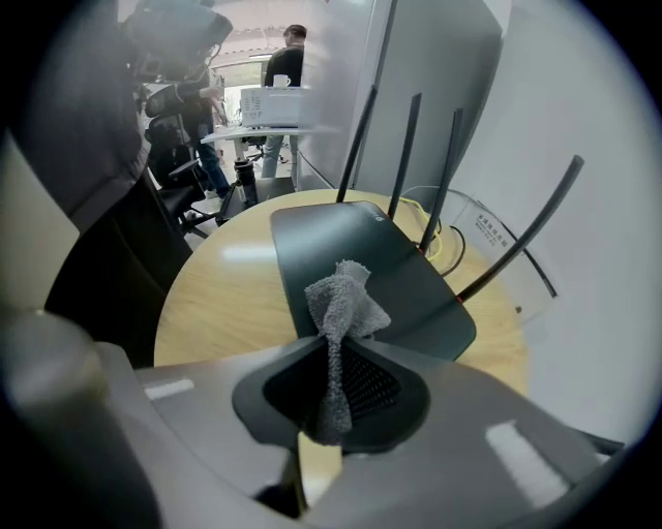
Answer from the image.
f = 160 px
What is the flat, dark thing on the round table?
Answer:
It is a Wi-Fi router.
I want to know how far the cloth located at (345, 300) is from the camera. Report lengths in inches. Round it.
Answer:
About 5 inches.
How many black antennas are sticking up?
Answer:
There are four black antennas.
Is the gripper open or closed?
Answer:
The gripper is closed on a grey cloth.
